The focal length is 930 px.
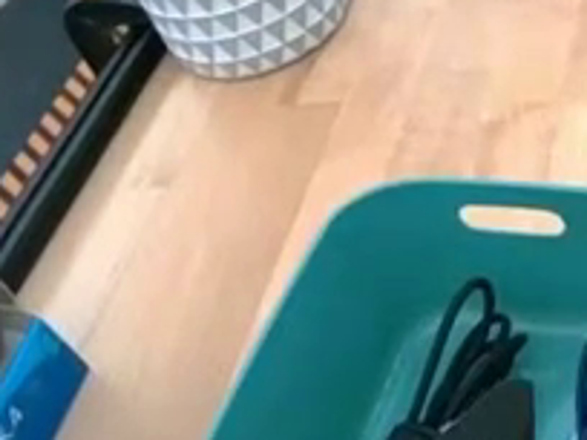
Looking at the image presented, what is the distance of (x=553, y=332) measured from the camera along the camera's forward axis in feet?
1.374

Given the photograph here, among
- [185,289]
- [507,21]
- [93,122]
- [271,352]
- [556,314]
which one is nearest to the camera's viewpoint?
[271,352]

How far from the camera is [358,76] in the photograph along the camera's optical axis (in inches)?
24.55

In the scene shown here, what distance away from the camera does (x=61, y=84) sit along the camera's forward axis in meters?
2.526

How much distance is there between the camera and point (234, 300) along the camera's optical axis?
525 millimetres

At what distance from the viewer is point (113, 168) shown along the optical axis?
0.650 meters

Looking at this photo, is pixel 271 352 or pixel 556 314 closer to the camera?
pixel 271 352

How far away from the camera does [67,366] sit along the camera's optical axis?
1.679 feet

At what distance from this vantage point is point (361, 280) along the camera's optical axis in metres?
0.423

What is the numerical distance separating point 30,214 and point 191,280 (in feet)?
0.412

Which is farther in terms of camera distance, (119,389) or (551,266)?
(119,389)

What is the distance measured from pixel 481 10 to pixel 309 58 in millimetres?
122

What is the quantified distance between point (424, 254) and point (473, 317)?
42 mm

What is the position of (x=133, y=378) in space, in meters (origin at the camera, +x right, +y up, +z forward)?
(-0.079, -0.083, 0.514)

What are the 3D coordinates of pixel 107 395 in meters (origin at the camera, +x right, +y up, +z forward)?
(-0.092, -0.091, 0.511)

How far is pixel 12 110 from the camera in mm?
2526

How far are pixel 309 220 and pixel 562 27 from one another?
0.207 m

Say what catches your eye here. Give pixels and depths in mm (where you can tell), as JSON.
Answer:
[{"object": "elongated black cable", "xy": [456, 366]}, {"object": "bin", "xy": [283, 435], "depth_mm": 386}]
